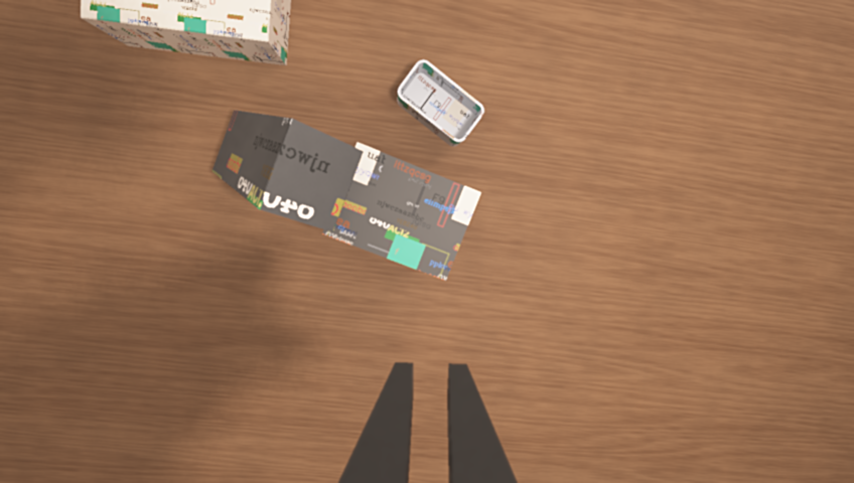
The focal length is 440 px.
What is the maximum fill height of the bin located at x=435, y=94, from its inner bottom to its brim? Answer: about 3 cm
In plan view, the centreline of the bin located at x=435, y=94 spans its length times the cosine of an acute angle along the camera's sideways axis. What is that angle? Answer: about 37°
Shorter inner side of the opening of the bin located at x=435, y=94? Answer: about 3 cm
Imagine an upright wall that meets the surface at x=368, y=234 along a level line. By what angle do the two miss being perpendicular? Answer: about 0°
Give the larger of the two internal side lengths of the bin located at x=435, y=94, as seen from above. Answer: about 7 cm
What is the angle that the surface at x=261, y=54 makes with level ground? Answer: about 90°
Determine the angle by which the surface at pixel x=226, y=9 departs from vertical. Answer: about 90°
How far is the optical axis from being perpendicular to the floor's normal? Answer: about 83°
